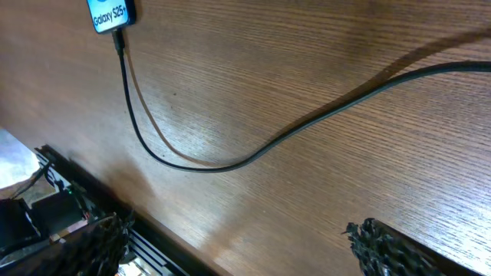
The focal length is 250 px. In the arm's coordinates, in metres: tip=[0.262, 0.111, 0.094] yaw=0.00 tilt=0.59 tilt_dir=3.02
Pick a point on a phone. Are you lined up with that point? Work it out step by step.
Phone: at (113, 14)
Going straight down, the gripper lands at: (327, 141)
Offset right in the picture ≈ -0.233 m
Offset up in the picture ≈ 0.095 m
Picture right, in the arm's axes = (cos(yaw), sin(yaw)) = (cos(0.00), sin(0.00)) = (1.000, 0.000)
Picture up, in the arm's axes = (-sin(yaw), cos(yaw)) = (0.000, 1.000)
Move = offset right · picture right + offset up · picture up = -0.233 · (1.000, 0.000) + 0.095 · (0.000, 1.000) = (-0.233, 0.095) m
New position = tip + move = (0.262, 0.111) + (-0.233, 0.095) = (0.029, 0.206) m
Distance to move = √((-0.233)² + 0.095²) = 0.252 m
Lined up (within 0.02 m)? 0.252 ≥ 0.02, so no
